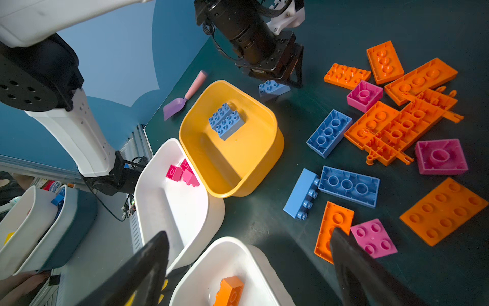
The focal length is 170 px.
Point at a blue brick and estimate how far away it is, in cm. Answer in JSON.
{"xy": [354, 187], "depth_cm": 22.1}
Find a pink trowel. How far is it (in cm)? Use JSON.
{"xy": [175, 105], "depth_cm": 58.2}
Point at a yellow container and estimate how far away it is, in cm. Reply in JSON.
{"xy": [233, 163], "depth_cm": 36.2}
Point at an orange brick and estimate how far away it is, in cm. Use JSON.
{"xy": [425, 214], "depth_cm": 18.1}
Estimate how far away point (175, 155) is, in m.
0.441
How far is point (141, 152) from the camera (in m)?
0.615
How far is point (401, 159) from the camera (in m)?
0.201
